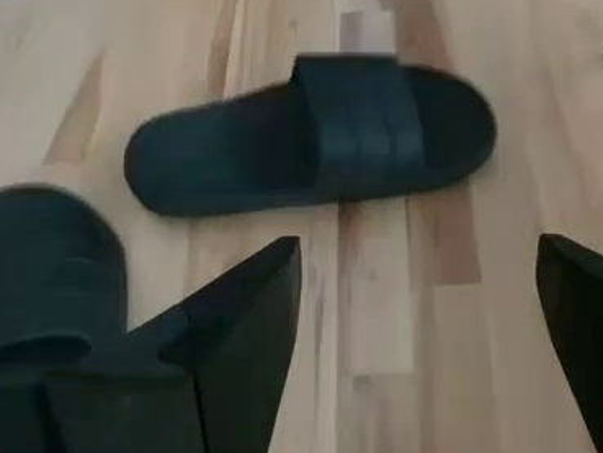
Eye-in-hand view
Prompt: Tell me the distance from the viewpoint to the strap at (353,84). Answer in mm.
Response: about 327 mm

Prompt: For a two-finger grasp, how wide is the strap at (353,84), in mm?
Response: about 64 mm

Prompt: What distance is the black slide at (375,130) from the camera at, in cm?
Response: about 31.3 cm

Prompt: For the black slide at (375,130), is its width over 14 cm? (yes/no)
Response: no

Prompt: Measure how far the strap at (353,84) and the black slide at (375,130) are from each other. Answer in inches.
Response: about 1.4 in

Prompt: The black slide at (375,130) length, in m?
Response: about 0.237 m

